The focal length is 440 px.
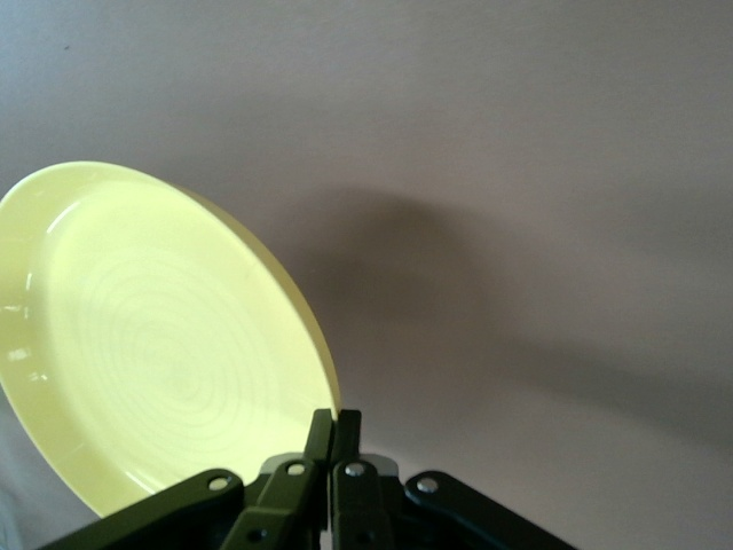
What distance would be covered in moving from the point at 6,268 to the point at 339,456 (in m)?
0.181

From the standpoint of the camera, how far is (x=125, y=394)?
0.218 meters

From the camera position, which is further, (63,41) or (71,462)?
(63,41)

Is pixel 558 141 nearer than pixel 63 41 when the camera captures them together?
Yes

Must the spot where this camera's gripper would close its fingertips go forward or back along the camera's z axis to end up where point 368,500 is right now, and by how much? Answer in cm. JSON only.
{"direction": "back", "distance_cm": 5.9}

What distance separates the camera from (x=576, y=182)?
218 mm

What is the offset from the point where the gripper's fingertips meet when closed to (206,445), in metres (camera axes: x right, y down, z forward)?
(-0.066, 0.020, 0.044)

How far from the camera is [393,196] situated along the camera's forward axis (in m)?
0.260

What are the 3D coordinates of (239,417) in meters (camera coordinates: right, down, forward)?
(-0.057, 0.062, 0.195)

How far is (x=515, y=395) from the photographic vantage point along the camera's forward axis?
272mm

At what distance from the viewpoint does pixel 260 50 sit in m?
0.264

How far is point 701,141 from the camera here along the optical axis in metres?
0.192

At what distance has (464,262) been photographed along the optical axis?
25.5 centimetres

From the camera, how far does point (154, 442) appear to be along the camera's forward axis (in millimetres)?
220

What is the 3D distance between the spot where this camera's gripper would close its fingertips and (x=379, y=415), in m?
0.166

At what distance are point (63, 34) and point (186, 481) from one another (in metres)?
0.362

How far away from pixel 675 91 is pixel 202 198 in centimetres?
20.1

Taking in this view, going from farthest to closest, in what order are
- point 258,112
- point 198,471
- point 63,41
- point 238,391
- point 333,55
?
point 63,41
point 258,112
point 333,55
point 198,471
point 238,391

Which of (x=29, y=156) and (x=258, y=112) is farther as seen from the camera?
(x=29, y=156)

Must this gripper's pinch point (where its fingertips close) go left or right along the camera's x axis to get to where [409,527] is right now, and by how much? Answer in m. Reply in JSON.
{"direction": "right", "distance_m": 0.021}

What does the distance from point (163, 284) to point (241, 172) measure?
0.136 m

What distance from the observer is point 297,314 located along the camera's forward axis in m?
0.145

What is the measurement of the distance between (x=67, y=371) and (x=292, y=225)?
0.151 meters

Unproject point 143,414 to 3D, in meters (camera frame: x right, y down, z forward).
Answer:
(-0.112, 0.068, 0.217)

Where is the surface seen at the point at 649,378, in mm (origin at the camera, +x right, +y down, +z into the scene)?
(150, 55, 235)

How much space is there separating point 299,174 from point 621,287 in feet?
0.641

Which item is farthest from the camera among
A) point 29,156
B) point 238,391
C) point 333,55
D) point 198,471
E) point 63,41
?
point 29,156
